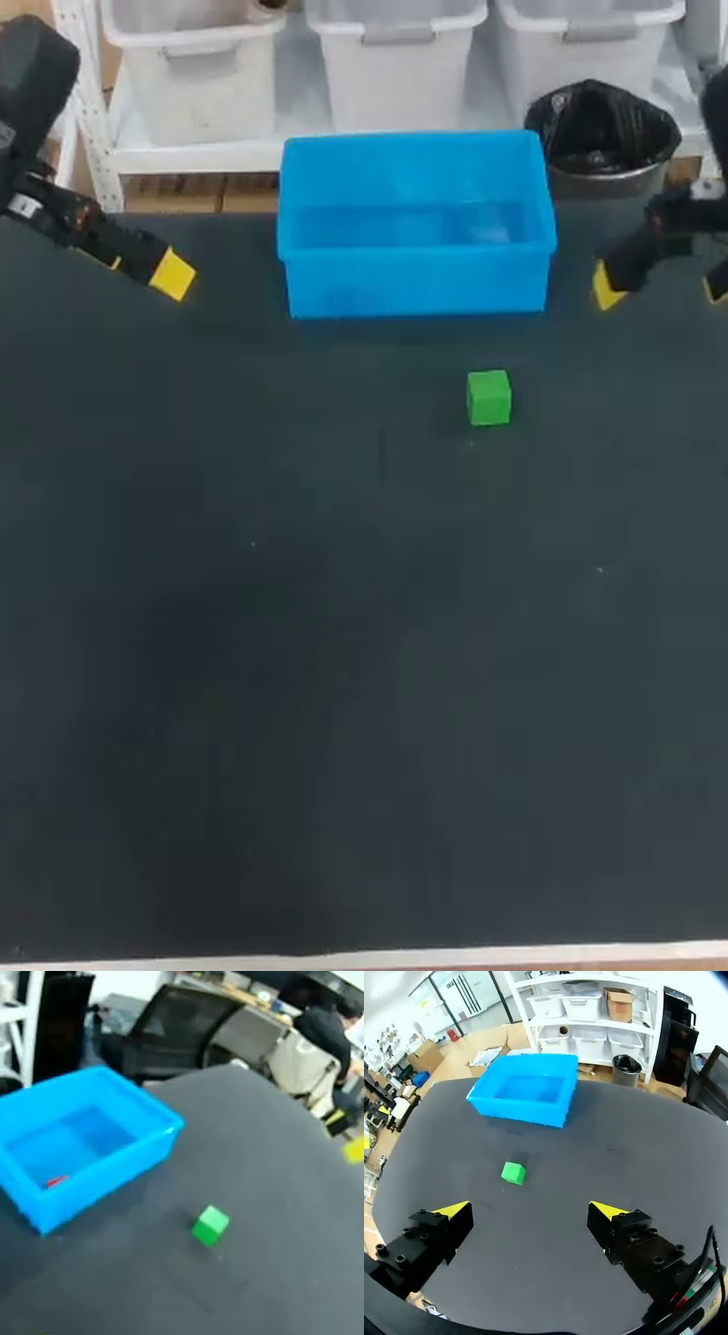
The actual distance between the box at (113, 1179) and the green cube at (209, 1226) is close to 125 mm.
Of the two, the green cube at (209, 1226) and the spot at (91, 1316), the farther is the green cube at (209, 1226).
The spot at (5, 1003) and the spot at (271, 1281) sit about 1575 mm from each other.
